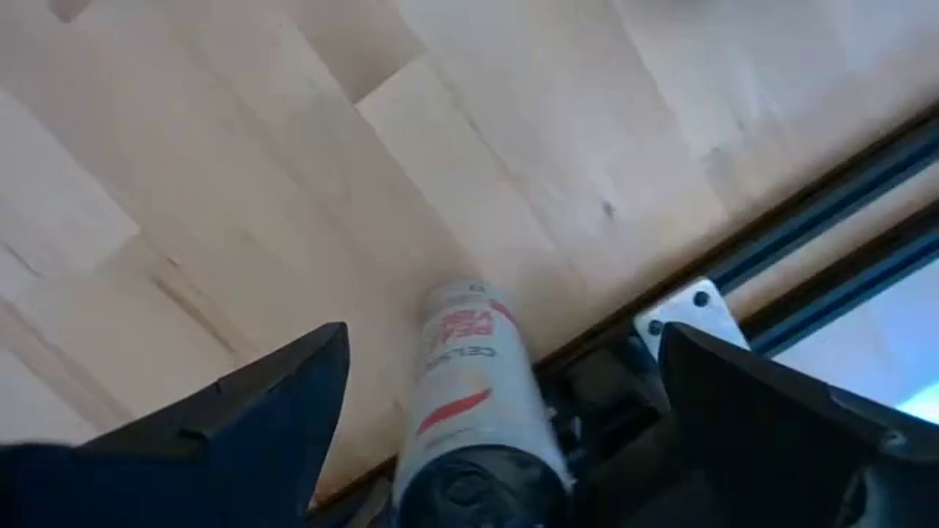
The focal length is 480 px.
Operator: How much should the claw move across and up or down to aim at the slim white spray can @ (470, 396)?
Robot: left: 1.1 cm, down: 4.7 cm
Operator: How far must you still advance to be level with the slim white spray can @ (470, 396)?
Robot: ~4.5 cm
